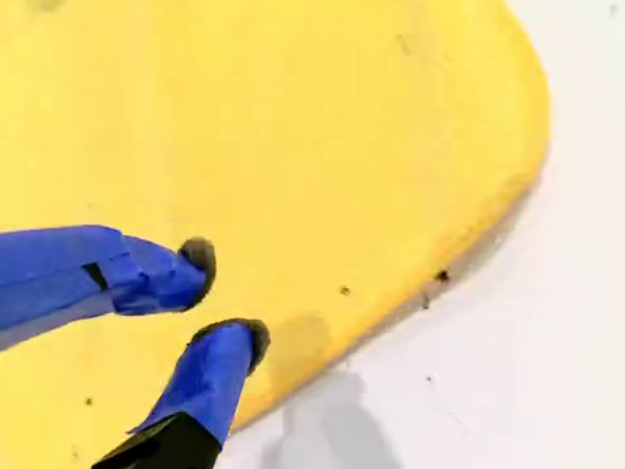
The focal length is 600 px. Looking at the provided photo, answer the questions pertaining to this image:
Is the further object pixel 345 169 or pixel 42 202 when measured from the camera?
pixel 42 202

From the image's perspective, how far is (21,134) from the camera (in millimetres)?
285

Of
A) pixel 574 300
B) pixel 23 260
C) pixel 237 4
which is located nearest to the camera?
pixel 23 260

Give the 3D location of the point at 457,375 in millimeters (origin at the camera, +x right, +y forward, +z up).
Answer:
(40, 164, -39)

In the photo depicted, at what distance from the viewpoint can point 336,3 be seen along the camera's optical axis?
200 mm

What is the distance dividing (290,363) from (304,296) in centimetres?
2.2

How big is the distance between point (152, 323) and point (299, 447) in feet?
0.24

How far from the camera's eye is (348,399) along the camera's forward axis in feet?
0.58

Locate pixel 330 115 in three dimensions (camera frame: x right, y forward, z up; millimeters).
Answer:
(6, 194, 38)

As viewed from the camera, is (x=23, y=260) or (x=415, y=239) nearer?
(x=23, y=260)

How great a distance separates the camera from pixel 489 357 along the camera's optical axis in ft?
0.53

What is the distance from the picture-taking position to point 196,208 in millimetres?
217

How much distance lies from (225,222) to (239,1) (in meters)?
0.08

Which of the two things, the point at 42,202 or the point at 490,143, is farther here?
the point at 42,202

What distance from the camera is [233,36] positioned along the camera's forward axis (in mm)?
220

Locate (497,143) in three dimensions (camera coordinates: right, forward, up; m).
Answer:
(0.050, 0.165, 0.024)

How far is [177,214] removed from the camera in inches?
8.69

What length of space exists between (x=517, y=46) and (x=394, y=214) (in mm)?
55

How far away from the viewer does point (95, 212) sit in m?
0.25

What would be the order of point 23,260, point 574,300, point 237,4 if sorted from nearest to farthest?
1. point 23,260
2. point 574,300
3. point 237,4

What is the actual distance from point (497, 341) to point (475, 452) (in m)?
0.03

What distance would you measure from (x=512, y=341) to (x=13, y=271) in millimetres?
124

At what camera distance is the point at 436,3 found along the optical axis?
0.586 feet
